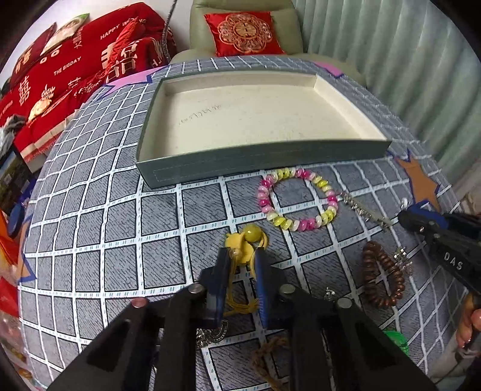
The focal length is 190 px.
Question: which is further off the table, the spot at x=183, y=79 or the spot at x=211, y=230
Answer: It's the spot at x=183, y=79.

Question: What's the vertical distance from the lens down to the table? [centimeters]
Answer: It's 13.2 cm up.

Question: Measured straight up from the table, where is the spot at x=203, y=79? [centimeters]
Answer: Its height is 1.9 cm.

